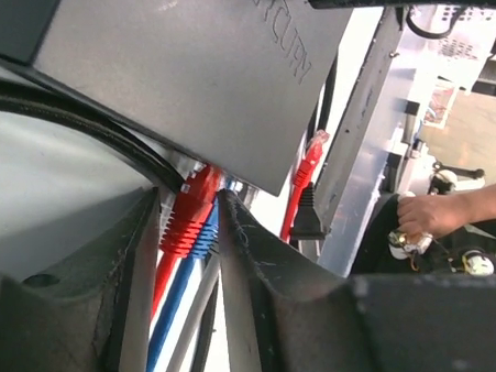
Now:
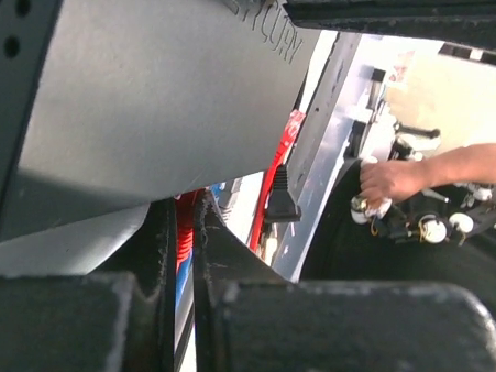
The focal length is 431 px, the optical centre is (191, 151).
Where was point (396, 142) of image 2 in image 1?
[435, 177]
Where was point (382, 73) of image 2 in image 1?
[416, 105]
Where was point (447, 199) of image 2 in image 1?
[493, 237]
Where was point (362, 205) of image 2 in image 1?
[400, 239]
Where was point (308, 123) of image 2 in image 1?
[338, 144]
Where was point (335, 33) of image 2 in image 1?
[362, 57]
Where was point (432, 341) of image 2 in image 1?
on the gripper
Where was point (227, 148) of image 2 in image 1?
[256, 127]
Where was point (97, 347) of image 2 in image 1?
on the gripper
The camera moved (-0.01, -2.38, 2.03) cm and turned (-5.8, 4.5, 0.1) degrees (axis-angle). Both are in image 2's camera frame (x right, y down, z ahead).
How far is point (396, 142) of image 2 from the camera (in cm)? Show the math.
Match in image 1: (435, 177)
Lens distortion: small
With the camera's turn undone = (435, 177) rotated by (5.8, -4.5, -0.1) degrees = (392, 133)
Parallax in y = 133 - 142 = -9 px, too small to triangulate
Depth by eye: about 111.6 cm
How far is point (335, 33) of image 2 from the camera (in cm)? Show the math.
Match in image 1: (362, 57)
Lens distortion: small
With the camera's turn undone = (362, 57) rotated by (5.8, -4.5, -0.1) degrees = (328, 13)
Parallax in y = 13 - 33 = -20 px
Pixels from centre = 13 - 151 = -138 px
Depth = (focal length * move down - pixels from centre * move ahead) / parallax = (431 * (-2.38) - (-138) * 2.03) / (-20) = (-1025.78 - (-280.14)) / (-20) = -745.64 / (-20) = 37.3 cm
